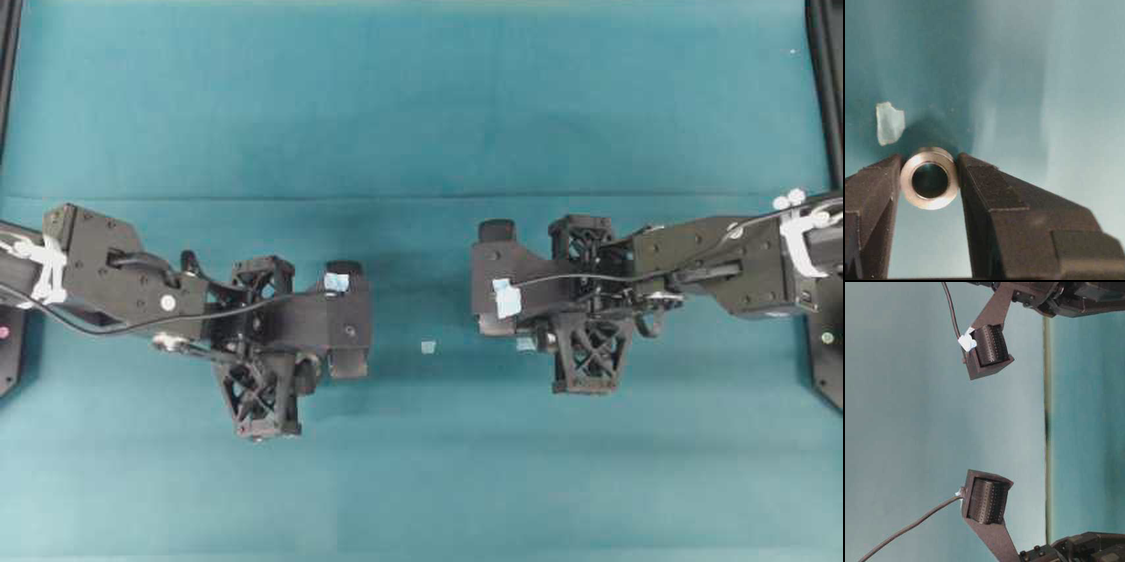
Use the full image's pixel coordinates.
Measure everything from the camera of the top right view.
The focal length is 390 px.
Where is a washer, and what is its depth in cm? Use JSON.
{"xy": [929, 177], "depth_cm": 17.9}
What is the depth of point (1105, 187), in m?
0.194
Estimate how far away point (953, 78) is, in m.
0.179
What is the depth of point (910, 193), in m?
0.172
